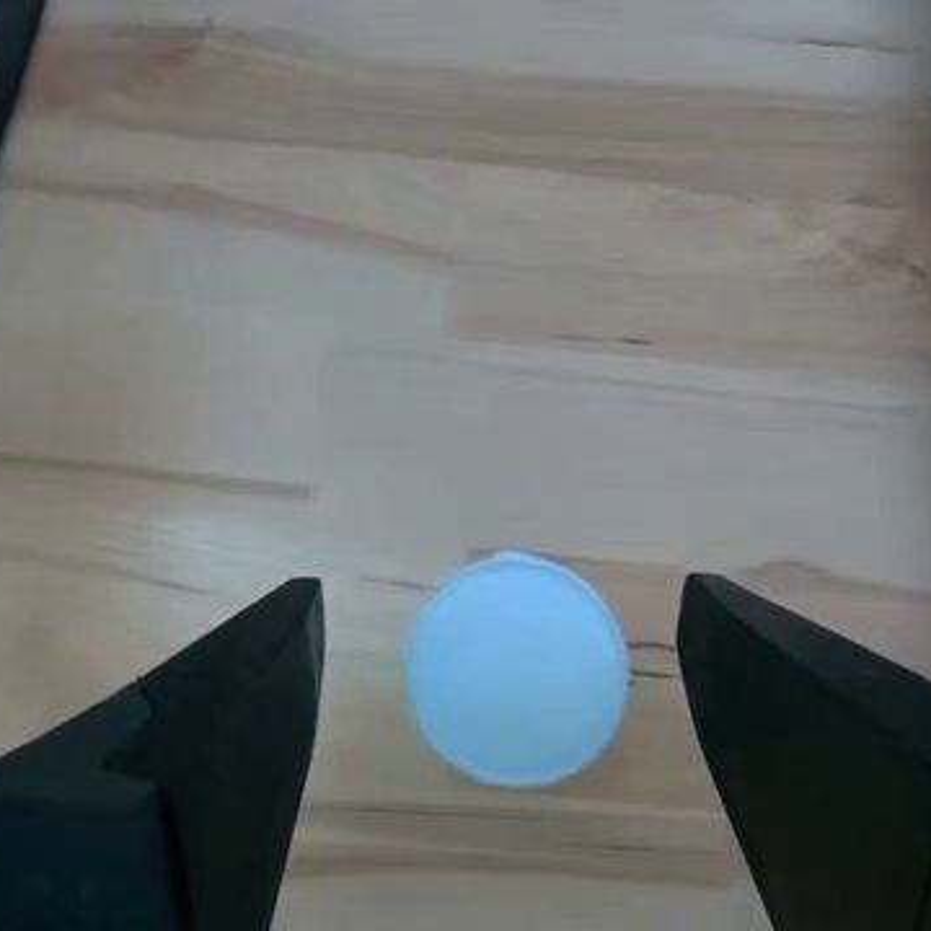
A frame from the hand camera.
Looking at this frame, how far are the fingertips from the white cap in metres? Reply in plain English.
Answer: Something like 0.012 m.
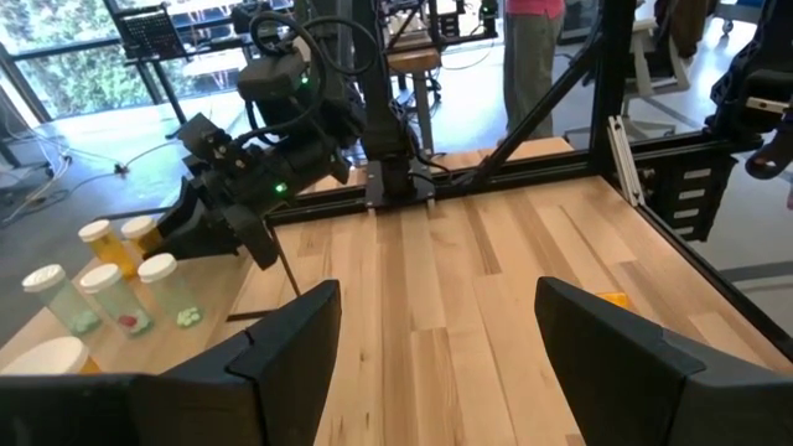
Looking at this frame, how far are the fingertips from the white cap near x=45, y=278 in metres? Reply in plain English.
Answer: Something like 0.360 m.
